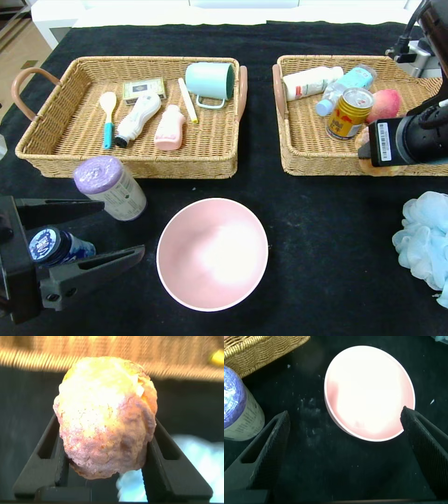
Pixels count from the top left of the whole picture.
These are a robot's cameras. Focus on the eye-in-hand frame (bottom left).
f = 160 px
[request] will need to grip the orange-brown bun @ column 104, row 416, how wide is it
Options: 89 mm | 49 mm | 163 mm
[reply] 49 mm
